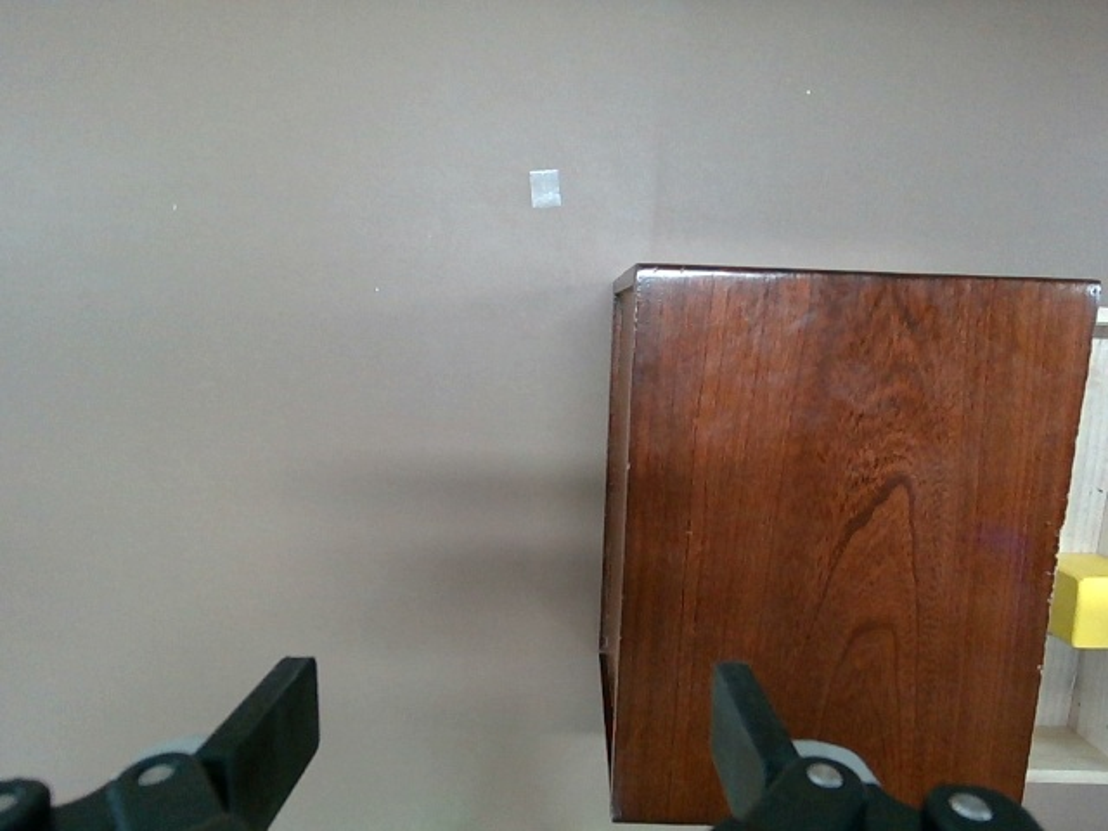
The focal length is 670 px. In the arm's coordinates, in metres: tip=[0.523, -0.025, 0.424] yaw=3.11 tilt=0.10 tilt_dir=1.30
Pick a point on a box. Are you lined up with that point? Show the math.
Box: pixel (850, 520)
Spot straight below the gripper: (558, 405)
Gap right in the image ≈ 0.172 m
Gap up in the image ≈ -0.038 m
Image right, in the arm's axes = (cos(yaw), sin(yaw)) = (cos(3.11), sin(3.11)) = (-1.000, 0.032)
Image up, in the arm's axes = (-sin(yaw), cos(yaw)) = (-0.032, -1.000)
Move = gap right × image right + gap up × image up = 0.172 × (-1.000, 0.032) + (-0.038) × (-0.032, -1.000) = (-0.171, 0.044) m
Goal = tip + move = (0.523, -0.025) + (-0.171, 0.044) = (0.352, 0.019) m
Length of the move = √((-0.171)² + 0.044²) = 0.177 m
Lined up (within 0.02 m)? 0.177 ≥ 0.02, so no
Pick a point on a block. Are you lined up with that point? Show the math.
Block: pixel (1081, 601)
Spot straight below the gripper: (558, 405)
Gap right in the image ≈ 0.344 m
Gap up in the image ≈ -0.109 m
Image right, in the arm's axes = (cos(yaw), sin(yaw)) = (cos(3.11), sin(3.11)) = (-1.000, 0.032)
Image up, in the arm's axes = (-sin(yaw), cos(yaw)) = (-0.032, -1.000)
Move = gap right × image right + gap up × image up = 0.344 × (-1.000, 0.032) + (-0.109) × (-0.032, -1.000) = (-0.341, 0.120) m
Goal = tip + move = (0.523, -0.025) + (-0.341, 0.120) = (0.182, 0.095) m
Length of the move = √((-0.341)² + 0.120²) = 0.361 m
Lined up (within 0.02 m)? 0.361 ≥ 0.02, so no
